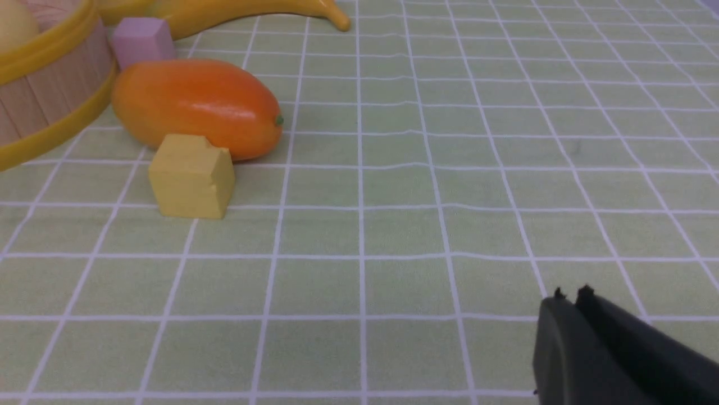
camera to the yellow cube distance pls
Options: 0.54 metres | 0.29 metres
Answer:
0.29 metres
Can the hand, opened 0.1 metres, get around the yellow cube?
Options: Yes | No
Answer:
Yes
